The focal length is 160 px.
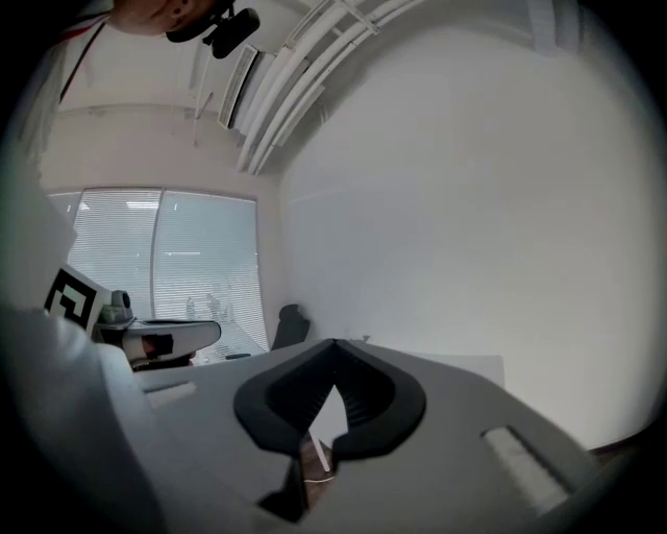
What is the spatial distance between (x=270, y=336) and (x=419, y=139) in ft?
6.759

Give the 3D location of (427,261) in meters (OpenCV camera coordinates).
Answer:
(0.415, -0.012, 0.652)

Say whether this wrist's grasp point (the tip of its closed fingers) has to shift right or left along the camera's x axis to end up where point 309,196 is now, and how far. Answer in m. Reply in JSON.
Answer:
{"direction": "left", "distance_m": 0.238}

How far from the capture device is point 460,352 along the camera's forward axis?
525mm

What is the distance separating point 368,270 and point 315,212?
2.329 ft

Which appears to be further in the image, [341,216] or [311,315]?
[311,315]

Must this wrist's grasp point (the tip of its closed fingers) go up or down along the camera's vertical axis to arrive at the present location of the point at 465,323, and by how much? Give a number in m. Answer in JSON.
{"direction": "down", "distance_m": 0.196}

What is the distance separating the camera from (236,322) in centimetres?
141.4

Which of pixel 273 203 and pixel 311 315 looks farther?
pixel 273 203

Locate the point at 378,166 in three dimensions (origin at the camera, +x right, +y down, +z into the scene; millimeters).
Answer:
(250, -568, 814)

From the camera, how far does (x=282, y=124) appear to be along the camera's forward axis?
3.907ft

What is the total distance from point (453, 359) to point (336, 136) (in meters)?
1.635

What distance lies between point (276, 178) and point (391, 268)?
194.9 cm

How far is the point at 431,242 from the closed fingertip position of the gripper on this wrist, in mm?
700

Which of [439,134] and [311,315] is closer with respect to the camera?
[439,134]

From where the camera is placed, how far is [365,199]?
0.902 m

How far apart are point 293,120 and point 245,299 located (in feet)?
6.208

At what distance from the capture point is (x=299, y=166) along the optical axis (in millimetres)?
1497

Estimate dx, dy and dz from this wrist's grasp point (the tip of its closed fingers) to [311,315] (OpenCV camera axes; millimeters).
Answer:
(-217, 413, 1266)

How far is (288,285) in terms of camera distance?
1697mm

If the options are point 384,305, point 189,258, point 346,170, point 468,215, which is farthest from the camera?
point 189,258

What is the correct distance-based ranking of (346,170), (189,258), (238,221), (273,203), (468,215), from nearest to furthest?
(468,215) < (346,170) < (189,258) < (238,221) < (273,203)

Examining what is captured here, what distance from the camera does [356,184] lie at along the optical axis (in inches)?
37.20

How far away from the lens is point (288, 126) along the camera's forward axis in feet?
4.098

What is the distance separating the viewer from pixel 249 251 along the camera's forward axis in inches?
63.28

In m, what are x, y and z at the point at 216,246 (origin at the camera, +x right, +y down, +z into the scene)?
(-1.248, -0.180, 1.408)

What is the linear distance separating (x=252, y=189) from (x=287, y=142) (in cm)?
81.6
